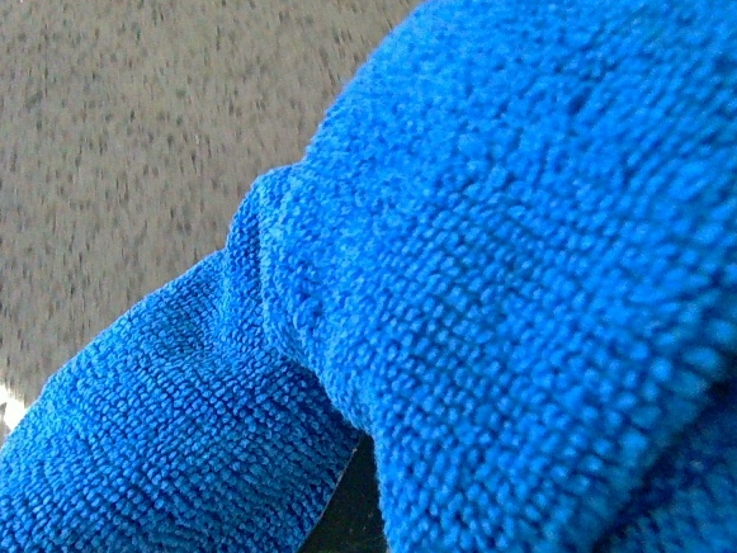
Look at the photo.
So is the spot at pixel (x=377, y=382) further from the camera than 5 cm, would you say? yep
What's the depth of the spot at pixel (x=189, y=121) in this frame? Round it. 16 cm
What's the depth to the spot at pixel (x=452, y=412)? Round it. 6 cm
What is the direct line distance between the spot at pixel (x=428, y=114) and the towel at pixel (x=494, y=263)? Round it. 2 cm
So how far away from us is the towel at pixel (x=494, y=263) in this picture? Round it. 6 cm
